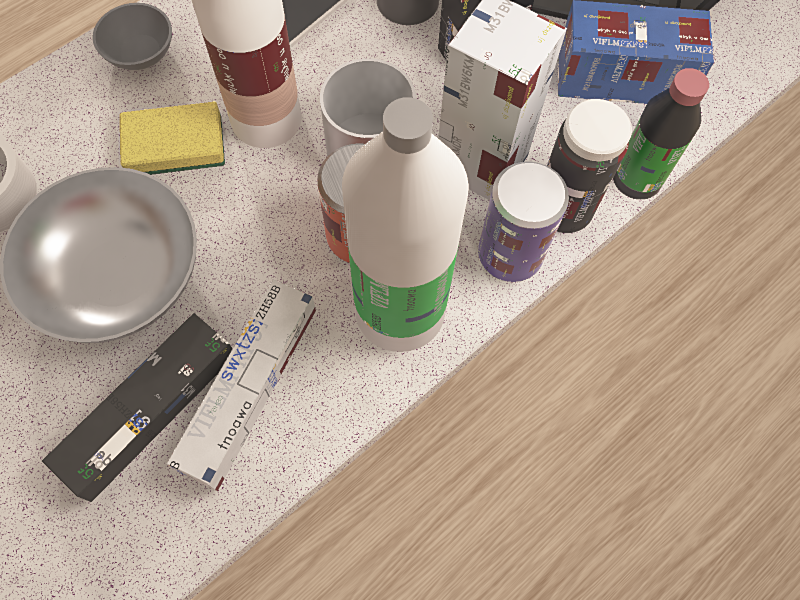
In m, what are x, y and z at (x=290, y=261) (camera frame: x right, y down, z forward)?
(-0.109, -0.038, 0.770)

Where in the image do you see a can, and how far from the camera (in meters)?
(521, 220), 0.654 meters

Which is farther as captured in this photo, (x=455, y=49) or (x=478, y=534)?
(x=478, y=534)

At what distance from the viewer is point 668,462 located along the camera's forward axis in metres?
1.61

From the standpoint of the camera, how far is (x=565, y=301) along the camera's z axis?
5.740ft

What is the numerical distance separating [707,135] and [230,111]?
1.657ft

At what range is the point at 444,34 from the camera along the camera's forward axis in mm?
837

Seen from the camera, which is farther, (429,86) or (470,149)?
(429,86)

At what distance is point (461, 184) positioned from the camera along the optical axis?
1.726 feet

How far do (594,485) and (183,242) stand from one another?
3.708 ft

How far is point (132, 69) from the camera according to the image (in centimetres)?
83.4

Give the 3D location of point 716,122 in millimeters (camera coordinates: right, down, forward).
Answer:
(344, -193, 841)

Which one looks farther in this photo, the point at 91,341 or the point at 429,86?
the point at 429,86

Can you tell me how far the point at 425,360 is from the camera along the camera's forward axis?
0.73m

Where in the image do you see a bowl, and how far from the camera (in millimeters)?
(98,255), 765 millimeters

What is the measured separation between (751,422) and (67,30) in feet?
6.29

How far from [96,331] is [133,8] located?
14.81 inches

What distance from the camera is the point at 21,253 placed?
73.0 cm

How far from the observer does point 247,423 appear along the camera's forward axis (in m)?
0.68
